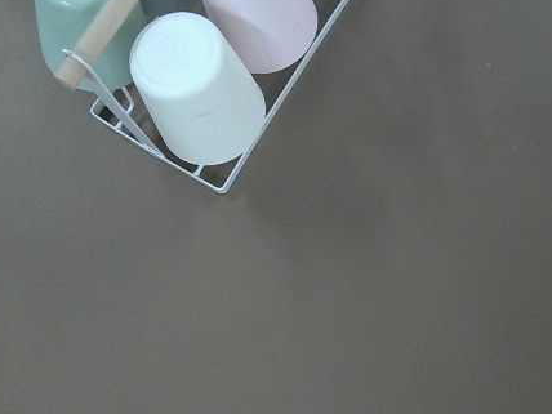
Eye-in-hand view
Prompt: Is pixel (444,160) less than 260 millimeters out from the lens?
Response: No.

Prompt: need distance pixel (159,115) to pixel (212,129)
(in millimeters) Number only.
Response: 33

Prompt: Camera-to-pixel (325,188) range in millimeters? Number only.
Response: 492

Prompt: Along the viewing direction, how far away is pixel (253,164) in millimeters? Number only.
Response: 501

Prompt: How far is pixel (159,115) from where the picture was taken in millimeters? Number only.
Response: 370

